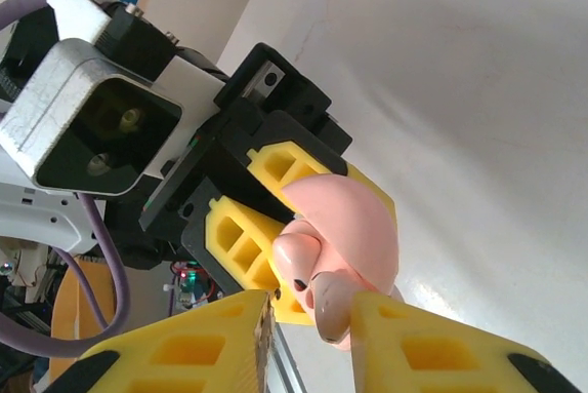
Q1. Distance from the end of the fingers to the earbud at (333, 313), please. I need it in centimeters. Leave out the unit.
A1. 0.8

